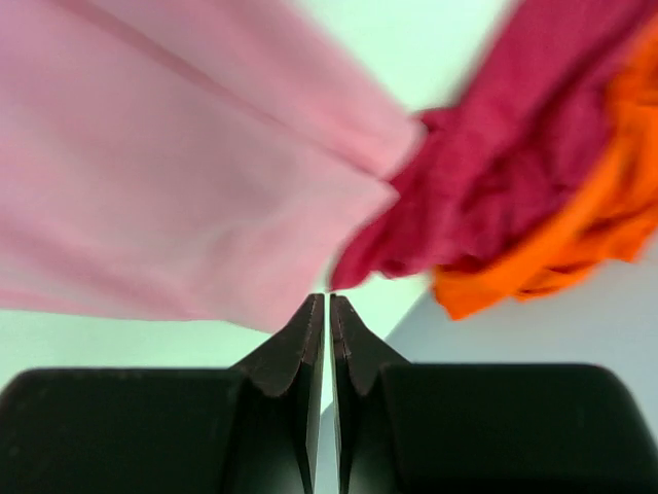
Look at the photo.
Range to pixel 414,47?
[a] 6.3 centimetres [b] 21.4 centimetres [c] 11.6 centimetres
[b]
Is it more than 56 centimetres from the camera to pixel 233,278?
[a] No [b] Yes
[a]
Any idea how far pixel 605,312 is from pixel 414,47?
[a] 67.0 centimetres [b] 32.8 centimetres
[b]
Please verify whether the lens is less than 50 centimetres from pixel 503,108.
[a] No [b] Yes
[b]
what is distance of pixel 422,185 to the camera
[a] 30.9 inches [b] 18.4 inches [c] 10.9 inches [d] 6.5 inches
[c]
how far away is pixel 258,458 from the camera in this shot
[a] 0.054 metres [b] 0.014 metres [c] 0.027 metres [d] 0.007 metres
[a]
